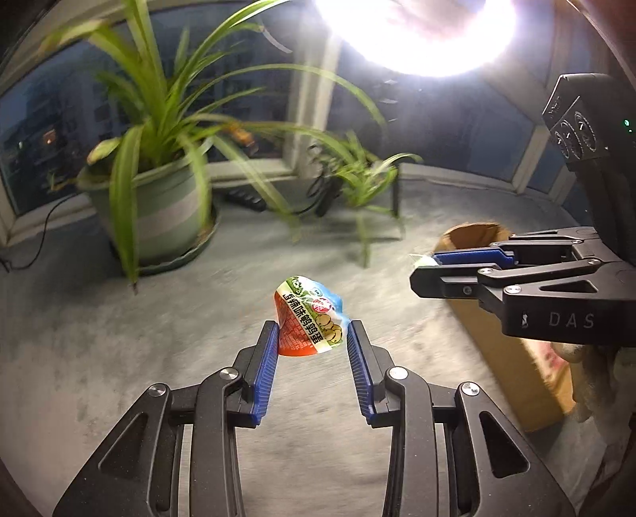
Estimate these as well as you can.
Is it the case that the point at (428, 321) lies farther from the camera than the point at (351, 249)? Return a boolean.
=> False
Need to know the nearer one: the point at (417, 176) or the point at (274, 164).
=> Going with the point at (274, 164).
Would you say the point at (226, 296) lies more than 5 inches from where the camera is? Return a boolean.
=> True
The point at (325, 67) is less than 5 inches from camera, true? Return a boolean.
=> False
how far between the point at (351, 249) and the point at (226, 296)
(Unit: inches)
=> Around 6.2 inches.
